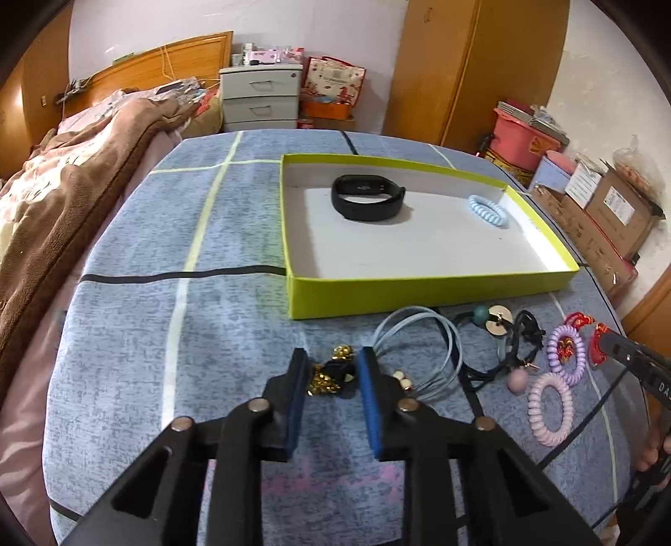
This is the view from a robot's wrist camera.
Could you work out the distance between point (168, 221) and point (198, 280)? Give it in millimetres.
About 78 millimetres.

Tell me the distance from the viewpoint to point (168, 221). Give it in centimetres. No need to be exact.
It's roughly 18 centimetres from the lens.

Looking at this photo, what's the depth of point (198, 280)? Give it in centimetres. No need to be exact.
15 centimetres, roughly.

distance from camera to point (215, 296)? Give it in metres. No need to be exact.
I'd estimate 0.14 metres.

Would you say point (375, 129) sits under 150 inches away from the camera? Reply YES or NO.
YES

